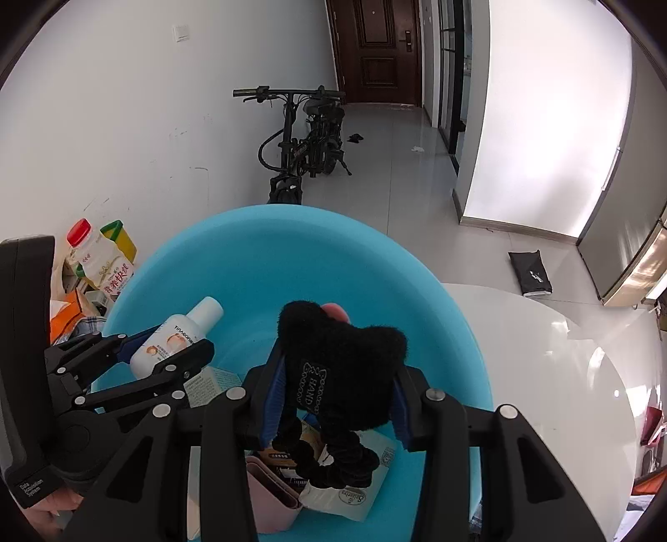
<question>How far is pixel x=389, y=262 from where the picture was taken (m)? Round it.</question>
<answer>0.14</answer>
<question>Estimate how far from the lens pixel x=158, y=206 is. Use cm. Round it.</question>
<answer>78</answer>
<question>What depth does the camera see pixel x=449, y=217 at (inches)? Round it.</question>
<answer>57</answer>
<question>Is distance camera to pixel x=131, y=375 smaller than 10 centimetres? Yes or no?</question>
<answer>No</answer>
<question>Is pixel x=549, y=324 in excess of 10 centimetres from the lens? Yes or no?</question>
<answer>Yes</answer>
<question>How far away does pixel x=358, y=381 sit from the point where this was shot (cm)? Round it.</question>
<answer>9</answer>
